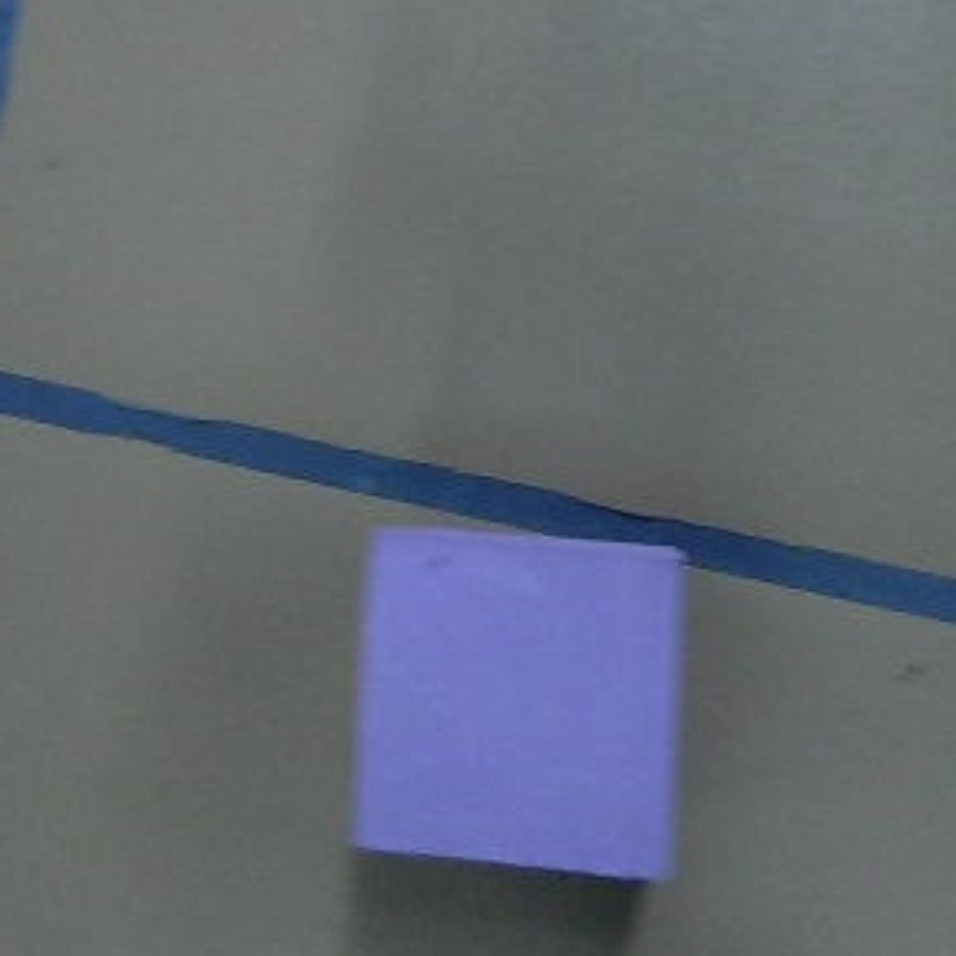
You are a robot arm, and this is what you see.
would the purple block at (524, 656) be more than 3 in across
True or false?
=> false
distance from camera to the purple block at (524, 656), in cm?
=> Roughly 30.9 cm.
